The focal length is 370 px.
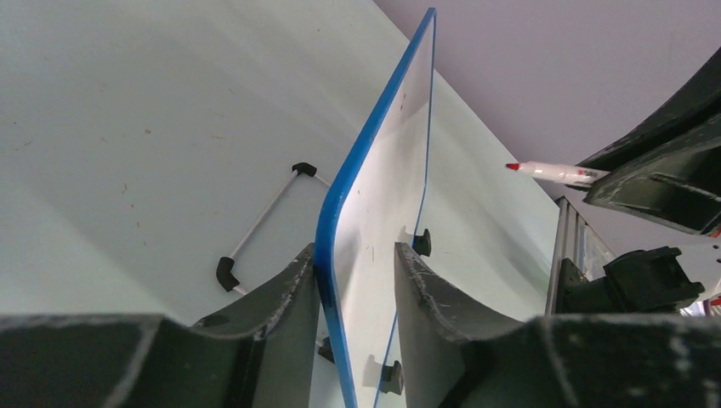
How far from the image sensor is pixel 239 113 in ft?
1.209

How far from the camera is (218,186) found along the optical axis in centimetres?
31.2

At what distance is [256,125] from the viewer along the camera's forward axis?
374mm

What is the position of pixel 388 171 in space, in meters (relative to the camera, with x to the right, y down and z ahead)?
(0.013, -0.018, 0.198)

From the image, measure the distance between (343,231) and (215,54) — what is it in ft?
1.144

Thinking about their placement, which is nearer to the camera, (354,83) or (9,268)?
(9,268)

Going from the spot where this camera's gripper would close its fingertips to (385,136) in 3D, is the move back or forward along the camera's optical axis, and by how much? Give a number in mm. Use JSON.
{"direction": "forward", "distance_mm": 27}

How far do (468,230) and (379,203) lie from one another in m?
0.344

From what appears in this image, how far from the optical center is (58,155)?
0.830ft

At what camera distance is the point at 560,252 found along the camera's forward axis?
64.2cm

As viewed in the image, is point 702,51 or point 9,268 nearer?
point 9,268

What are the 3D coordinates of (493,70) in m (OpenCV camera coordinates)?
(0.259, -0.266, 0.725)

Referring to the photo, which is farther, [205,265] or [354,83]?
[354,83]

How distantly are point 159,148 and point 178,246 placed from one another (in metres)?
0.089

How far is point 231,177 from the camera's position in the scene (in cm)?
32.5

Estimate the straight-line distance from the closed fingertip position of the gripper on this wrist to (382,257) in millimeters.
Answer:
76

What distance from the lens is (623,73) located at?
632mm

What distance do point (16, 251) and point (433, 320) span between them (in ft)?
0.856

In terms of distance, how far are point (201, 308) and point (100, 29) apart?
0.886 feet

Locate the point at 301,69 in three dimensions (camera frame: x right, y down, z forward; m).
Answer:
(-0.080, -0.174, 0.469)

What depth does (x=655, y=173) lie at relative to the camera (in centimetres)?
20.2

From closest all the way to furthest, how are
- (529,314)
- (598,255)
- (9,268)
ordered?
1. (9,268)
2. (529,314)
3. (598,255)

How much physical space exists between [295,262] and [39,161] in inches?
9.49

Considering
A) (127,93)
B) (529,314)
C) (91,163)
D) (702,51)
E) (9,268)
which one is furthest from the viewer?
(702,51)

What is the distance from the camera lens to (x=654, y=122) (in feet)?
0.686

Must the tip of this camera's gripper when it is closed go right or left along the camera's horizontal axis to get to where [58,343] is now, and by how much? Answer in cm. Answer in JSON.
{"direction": "left", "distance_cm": 2.5}

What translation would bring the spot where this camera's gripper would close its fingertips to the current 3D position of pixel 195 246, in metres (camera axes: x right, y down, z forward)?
(-0.125, 0.013, 0.125)
